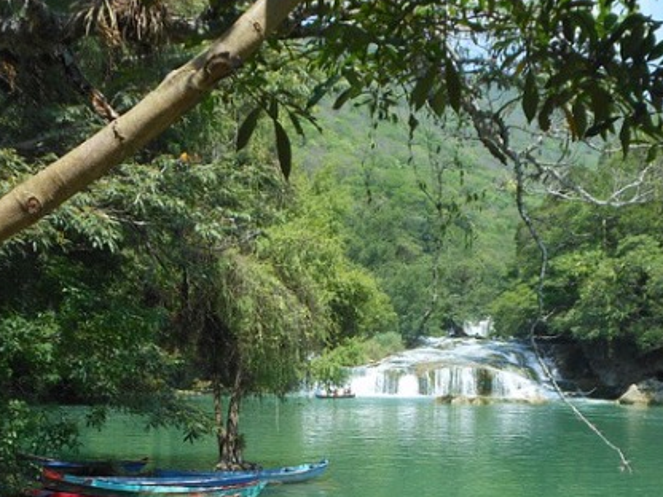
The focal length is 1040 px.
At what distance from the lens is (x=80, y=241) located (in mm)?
10698

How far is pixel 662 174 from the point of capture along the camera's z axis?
355 cm

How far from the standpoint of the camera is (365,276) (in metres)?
21.9

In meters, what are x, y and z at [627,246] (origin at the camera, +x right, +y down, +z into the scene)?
(12.17, -0.09, 43.01)

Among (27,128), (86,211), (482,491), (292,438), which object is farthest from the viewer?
(292,438)

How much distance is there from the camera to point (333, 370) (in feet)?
56.8

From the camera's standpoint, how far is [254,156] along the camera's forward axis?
1274 centimetres

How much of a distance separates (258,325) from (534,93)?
37.6 feet

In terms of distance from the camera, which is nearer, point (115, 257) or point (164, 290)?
point (115, 257)

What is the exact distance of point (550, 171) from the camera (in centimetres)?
368

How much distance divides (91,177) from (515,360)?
137 ft

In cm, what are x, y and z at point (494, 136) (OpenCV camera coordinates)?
(52, -36, 335)

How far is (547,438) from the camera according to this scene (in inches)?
1038

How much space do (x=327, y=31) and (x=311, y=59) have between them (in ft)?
2.03

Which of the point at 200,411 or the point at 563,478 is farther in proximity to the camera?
the point at 563,478

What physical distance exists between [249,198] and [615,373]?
34.7 m

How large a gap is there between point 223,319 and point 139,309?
13.4 ft

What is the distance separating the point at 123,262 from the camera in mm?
10971

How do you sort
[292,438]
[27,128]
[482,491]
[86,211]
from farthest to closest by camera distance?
1. [292,438]
2. [482,491]
3. [27,128]
4. [86,211]

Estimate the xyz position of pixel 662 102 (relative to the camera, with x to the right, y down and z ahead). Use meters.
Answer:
(0.84, -0.37, 2.68)

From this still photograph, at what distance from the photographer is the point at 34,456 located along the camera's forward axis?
978 cm

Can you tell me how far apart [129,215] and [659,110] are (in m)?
7.82

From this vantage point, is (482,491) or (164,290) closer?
(164,290)
